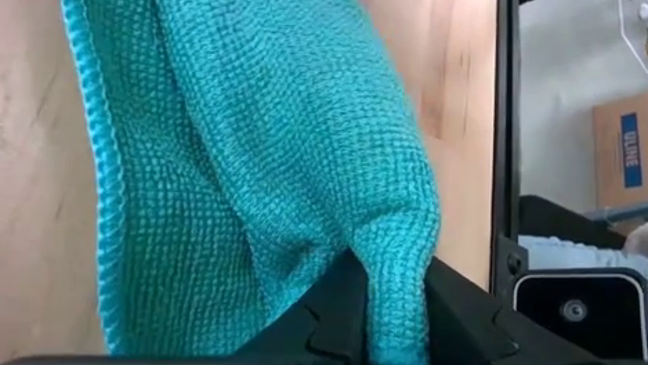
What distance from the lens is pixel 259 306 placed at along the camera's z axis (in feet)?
0.35

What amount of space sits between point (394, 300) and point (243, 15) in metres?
0.07

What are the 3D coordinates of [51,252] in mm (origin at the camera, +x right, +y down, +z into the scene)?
(-47, 12, 80)

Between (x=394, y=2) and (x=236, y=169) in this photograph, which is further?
(x=394, y=2)

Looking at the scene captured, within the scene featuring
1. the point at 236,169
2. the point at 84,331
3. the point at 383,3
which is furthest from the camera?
the point at 383,3

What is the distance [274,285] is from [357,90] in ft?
0.16

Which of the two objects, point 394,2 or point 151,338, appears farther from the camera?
point 394,2

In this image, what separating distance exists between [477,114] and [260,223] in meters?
0.11

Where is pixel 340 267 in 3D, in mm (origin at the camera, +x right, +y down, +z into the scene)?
(4, 18, 92)

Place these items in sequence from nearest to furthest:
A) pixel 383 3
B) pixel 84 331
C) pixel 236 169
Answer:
pixel 84 331
pixel 236 169
pixel 383 3

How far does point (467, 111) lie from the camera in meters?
0.17

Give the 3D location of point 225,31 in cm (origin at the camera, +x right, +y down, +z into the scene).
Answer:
(-2.2, -3.5, 10.5)

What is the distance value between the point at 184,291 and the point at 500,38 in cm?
17.5

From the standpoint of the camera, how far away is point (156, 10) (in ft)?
0.34

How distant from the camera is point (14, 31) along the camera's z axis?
0.08 m

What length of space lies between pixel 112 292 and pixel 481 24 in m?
0.17

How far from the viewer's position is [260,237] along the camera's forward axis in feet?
0.34

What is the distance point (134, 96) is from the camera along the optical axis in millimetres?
99

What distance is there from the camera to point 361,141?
0.315 feet

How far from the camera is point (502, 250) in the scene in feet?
0.55

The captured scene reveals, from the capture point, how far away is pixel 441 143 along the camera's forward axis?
155 millimetres

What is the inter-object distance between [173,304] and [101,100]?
0.144ft

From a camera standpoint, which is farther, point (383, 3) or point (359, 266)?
point (383, 3)
